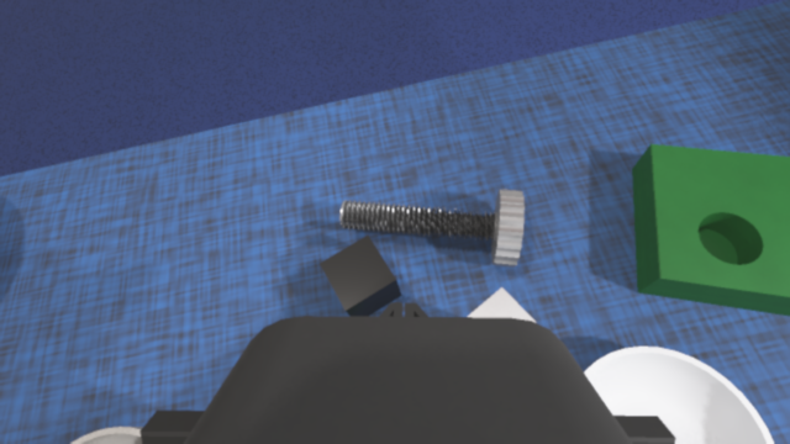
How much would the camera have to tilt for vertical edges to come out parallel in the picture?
63°.
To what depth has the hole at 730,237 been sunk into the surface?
1 inch.
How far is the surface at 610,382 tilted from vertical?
47°.
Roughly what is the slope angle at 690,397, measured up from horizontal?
42°.
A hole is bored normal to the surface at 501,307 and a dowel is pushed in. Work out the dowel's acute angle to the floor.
90°.
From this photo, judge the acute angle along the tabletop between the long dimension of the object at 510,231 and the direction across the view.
8°.
